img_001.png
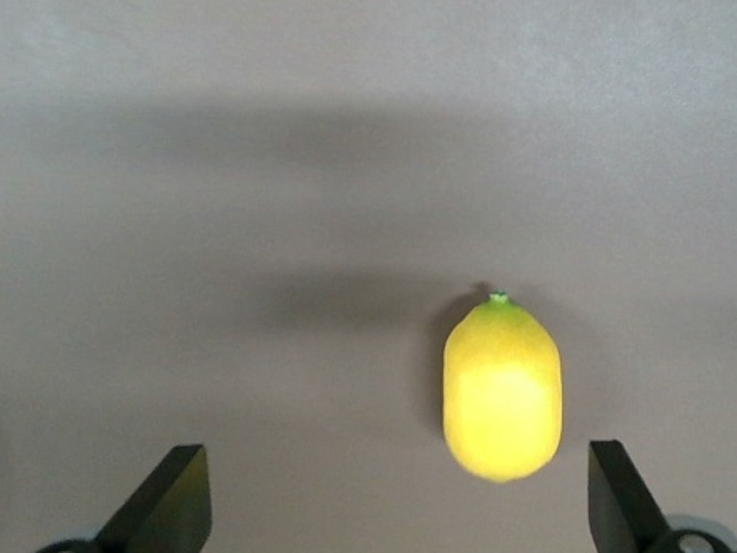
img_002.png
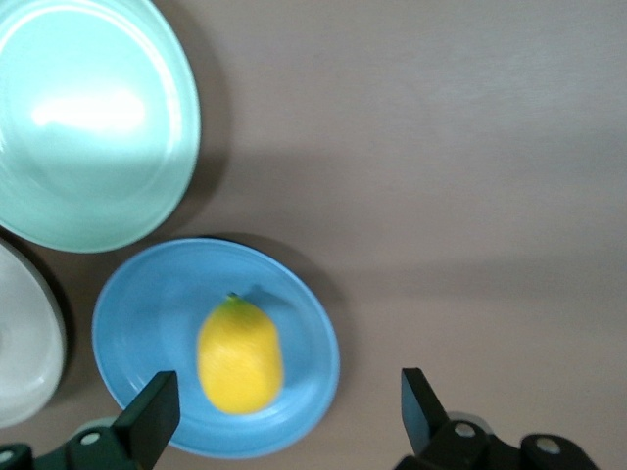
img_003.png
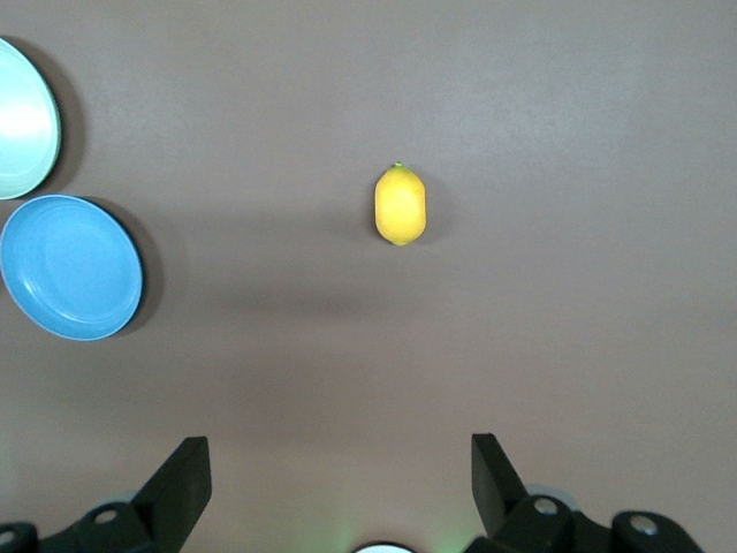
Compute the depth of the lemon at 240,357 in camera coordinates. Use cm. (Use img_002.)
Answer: 26.3 cm
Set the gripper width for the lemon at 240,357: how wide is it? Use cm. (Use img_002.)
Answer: 5.9 cm
